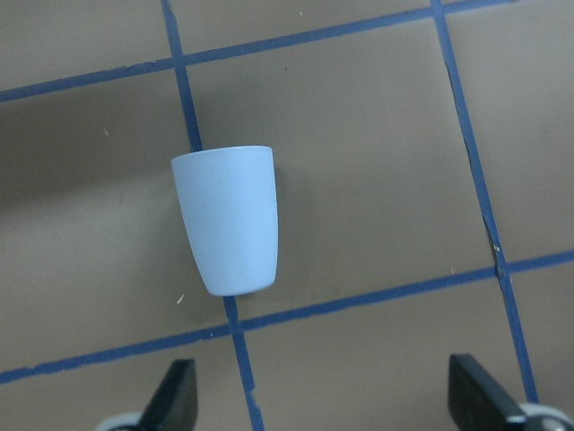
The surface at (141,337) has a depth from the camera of 35.4 centimeters.
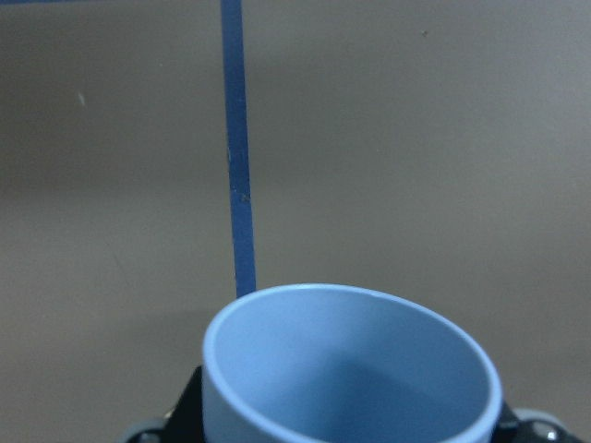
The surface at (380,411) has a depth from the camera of 13.6 centimeters.
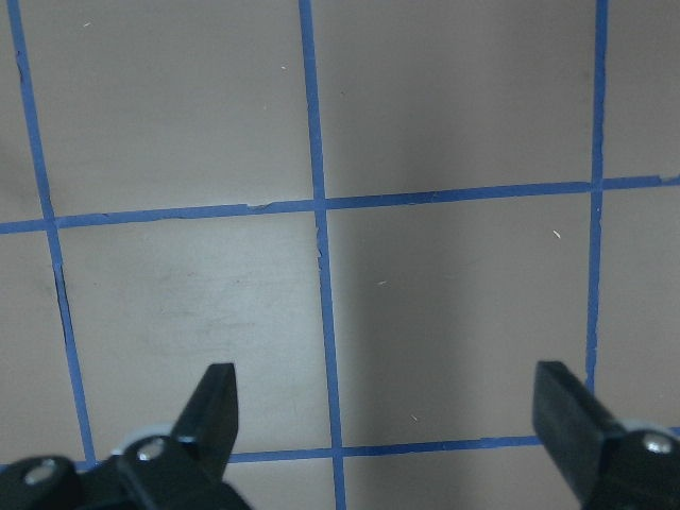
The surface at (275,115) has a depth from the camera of 41.8 centimeters.
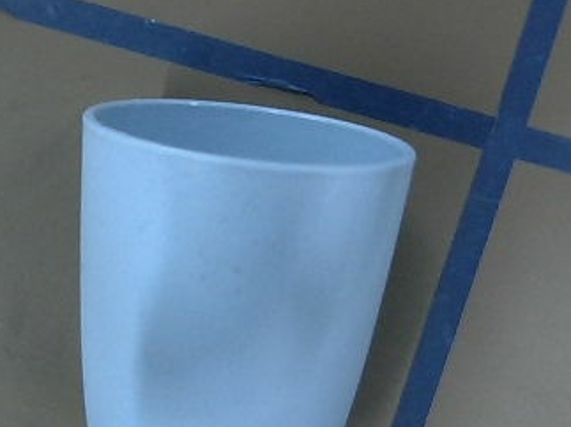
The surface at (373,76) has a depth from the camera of 23.6 centimeters.
